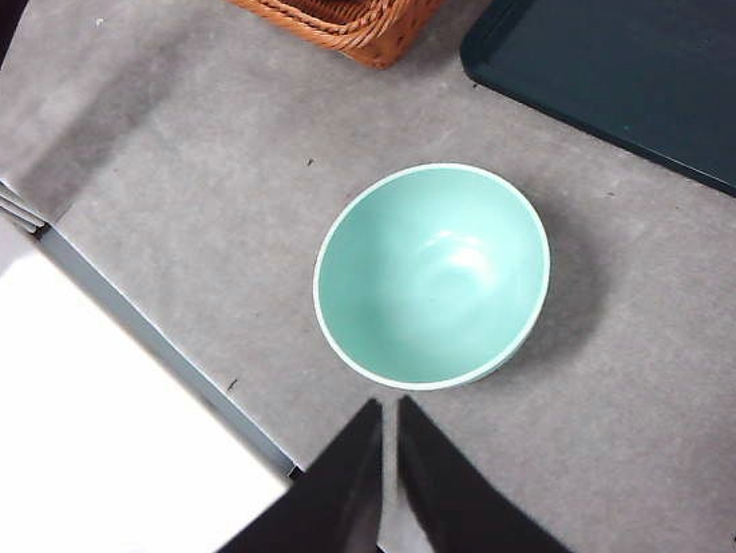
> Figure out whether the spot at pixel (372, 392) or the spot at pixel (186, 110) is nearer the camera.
spot at pixel (372, 392)
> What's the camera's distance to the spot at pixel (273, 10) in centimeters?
40
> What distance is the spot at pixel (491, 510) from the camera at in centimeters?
8
